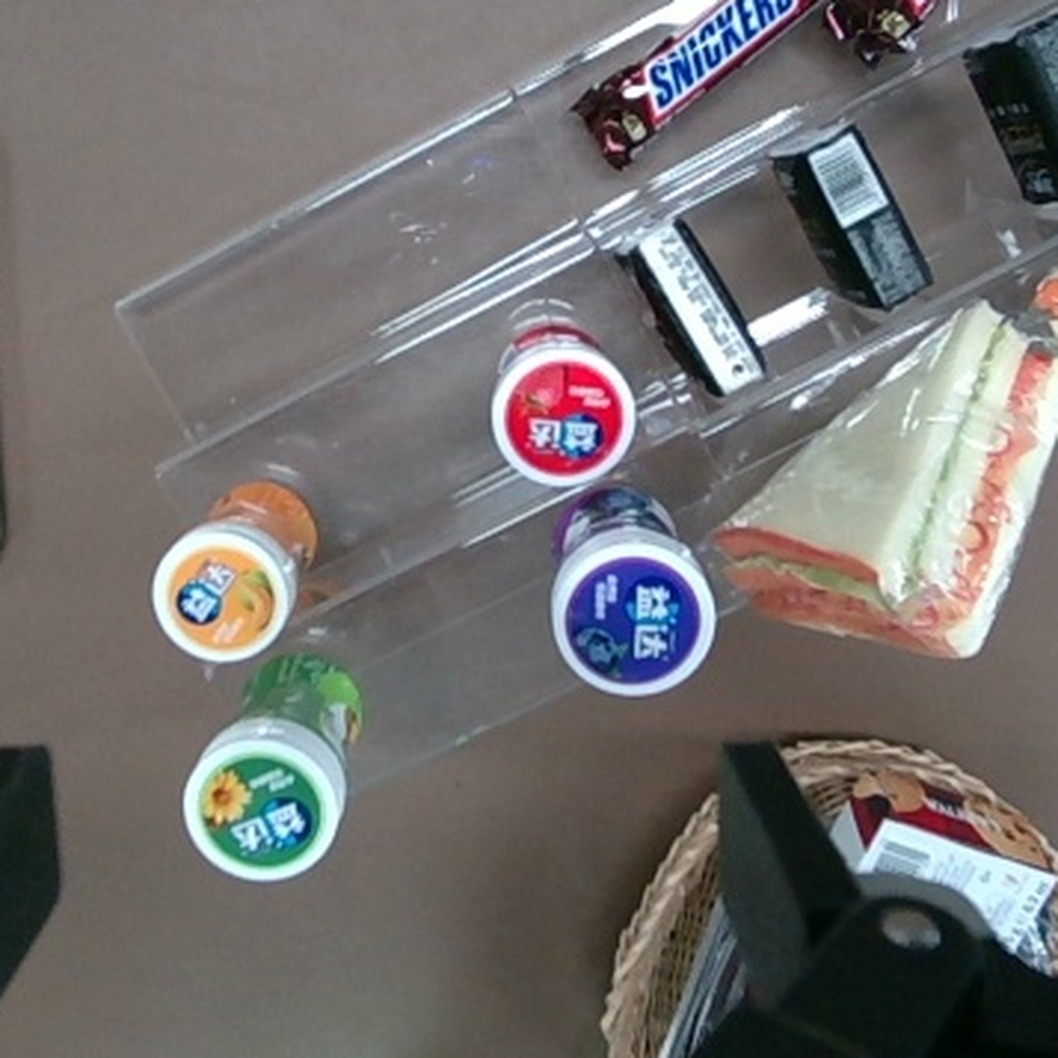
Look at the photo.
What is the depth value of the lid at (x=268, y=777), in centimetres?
Around 40.0 centimetres.
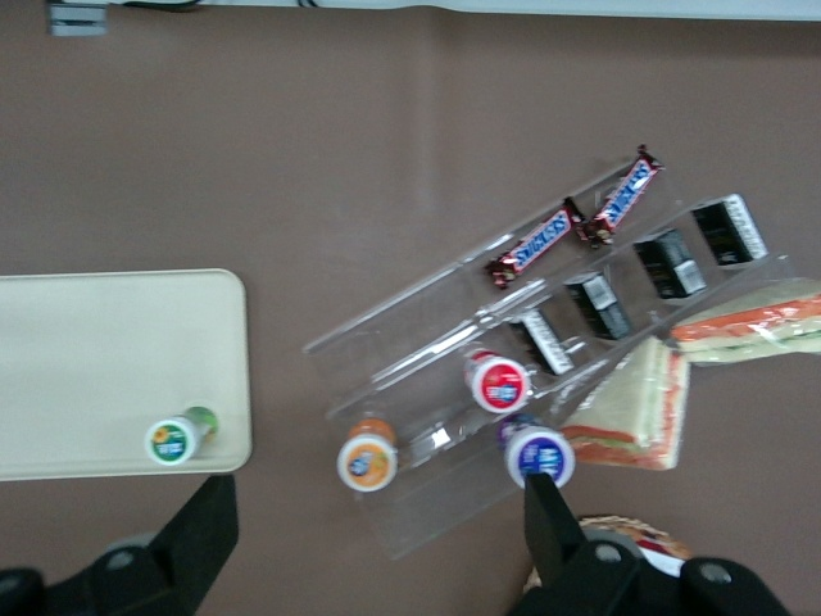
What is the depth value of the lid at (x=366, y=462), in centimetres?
Around 48.7 centimetres.
